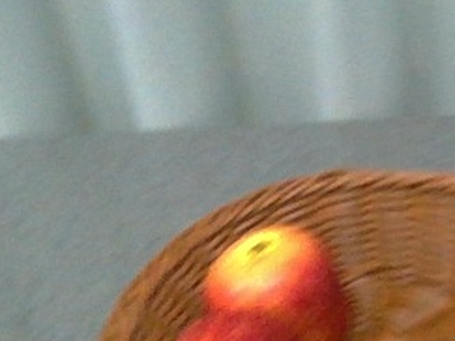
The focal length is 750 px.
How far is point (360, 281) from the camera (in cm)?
41.5
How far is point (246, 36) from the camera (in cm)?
63.5
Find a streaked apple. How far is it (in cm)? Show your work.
Location: (278, 270)
Opposite edges: (225, 249), (348, 324)
Size in pixels = √((348 - 225)² + (324 - 249)²) = 144 px
Physical size ≈ 6.9 cm
Depth = focal length × physical size / size in pixels = 750 × 6.9 / 144 = 35.9 cm
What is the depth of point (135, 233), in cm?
50.2
